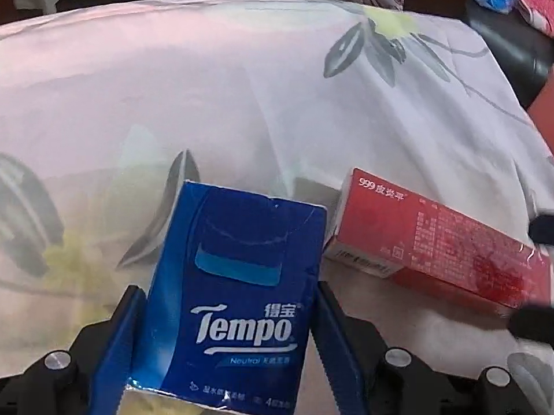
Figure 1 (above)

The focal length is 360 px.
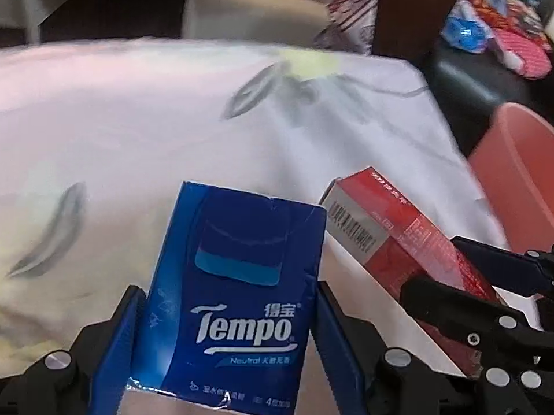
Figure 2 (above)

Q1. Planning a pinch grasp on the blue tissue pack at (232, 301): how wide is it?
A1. 5.3 centimetres.

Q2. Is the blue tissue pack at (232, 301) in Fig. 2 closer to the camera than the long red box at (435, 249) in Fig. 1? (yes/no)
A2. Yes.

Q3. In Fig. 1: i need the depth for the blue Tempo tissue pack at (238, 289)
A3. 10.8 centimetres.

